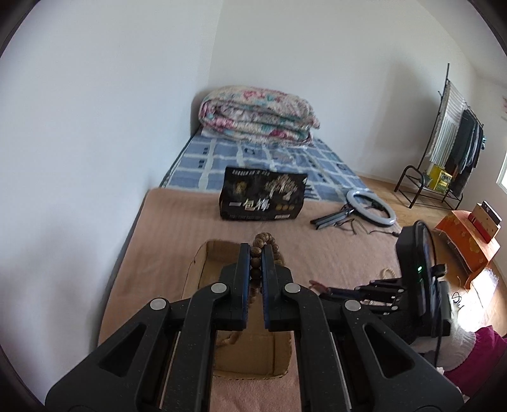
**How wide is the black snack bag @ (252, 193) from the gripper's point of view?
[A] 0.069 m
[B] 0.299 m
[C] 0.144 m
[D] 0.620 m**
[C] 0.144 m

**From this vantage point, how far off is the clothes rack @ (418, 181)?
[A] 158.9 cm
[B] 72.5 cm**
[A] 158.9 cm

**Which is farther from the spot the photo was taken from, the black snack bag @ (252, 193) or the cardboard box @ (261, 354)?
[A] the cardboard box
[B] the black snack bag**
[B] the black snack bag

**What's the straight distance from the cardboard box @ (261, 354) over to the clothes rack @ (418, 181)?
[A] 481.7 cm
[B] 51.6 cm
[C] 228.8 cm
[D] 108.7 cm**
[C] 228.8 cm

